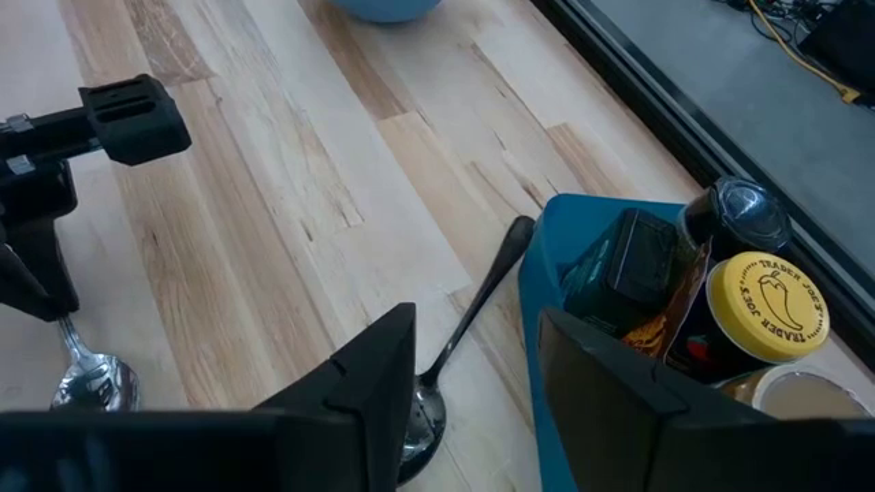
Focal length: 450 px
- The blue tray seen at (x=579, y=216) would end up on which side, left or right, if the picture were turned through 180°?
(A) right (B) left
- (B)
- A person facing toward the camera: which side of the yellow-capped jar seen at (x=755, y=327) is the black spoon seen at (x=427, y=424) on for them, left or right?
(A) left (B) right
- (B)
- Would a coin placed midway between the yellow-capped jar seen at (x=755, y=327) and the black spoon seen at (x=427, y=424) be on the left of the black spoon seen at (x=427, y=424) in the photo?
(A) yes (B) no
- (B)
